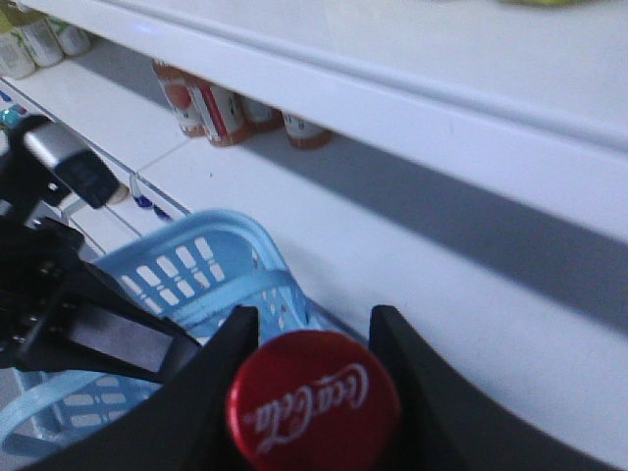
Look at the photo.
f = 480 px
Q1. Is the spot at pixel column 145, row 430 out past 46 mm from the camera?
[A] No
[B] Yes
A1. B

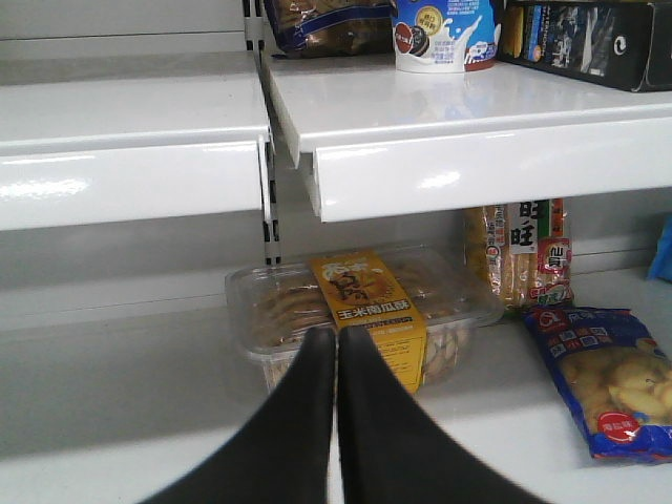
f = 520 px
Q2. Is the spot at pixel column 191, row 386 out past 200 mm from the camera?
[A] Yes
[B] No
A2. A

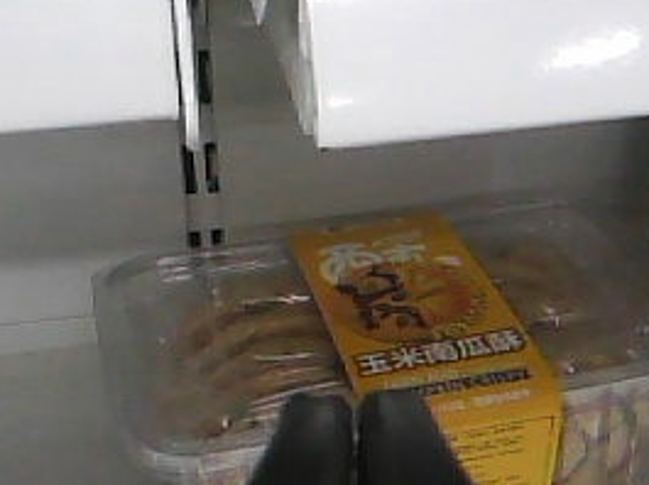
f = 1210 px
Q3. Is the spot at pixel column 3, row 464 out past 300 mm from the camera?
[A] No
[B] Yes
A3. B

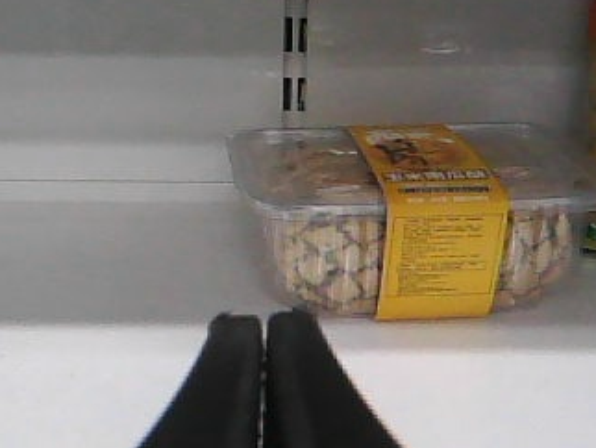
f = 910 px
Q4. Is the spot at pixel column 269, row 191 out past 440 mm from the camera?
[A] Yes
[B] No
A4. A

